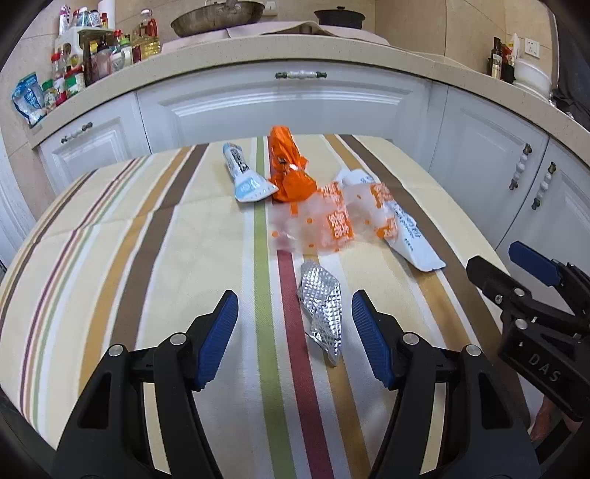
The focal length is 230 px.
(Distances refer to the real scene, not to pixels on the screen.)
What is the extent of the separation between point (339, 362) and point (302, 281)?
63 millimetres

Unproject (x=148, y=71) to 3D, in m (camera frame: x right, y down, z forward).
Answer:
(-0.316, -0.358, 0.309)

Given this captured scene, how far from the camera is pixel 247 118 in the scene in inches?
18.72

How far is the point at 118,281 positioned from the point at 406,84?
0.740m

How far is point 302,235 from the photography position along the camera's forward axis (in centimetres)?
17.3

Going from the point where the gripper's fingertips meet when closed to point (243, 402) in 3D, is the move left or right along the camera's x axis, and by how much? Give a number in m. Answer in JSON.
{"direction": "left", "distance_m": 0.031}

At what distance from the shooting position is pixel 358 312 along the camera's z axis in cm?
10.7

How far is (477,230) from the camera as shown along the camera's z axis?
208 millimetres

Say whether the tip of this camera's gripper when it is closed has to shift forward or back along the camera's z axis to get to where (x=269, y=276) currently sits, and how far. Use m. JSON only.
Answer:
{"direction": "forward", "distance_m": 0.043}

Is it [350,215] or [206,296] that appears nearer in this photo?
[206,296]

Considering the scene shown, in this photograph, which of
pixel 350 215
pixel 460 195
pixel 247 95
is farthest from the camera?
pixel 460 195

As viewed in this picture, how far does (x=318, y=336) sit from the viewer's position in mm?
126

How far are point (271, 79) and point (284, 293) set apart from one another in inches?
18.65

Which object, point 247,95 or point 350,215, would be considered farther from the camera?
point 247,95

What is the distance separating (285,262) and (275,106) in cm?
43.8

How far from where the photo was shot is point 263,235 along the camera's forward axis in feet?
0.676

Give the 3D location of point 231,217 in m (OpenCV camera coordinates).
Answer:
(-0.066, -0.021, 0.225)

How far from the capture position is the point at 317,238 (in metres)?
0.178

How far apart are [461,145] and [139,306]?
73.4 centimetres

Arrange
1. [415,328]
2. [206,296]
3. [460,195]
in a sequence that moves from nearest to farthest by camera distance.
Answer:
[415,328]
[206,296]
[460,195]

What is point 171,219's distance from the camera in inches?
8.91

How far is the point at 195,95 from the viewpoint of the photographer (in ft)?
1.317

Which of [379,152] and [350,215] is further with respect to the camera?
[379,152]

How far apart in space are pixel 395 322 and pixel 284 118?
20.82 inches

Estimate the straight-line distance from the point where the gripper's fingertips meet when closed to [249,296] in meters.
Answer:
0.046

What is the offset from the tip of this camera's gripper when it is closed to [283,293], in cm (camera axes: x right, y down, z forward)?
(-0.9, 0.5, 3.2)

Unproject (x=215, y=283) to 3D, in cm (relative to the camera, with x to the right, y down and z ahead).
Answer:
(-6.3, 3.6, 16.8)
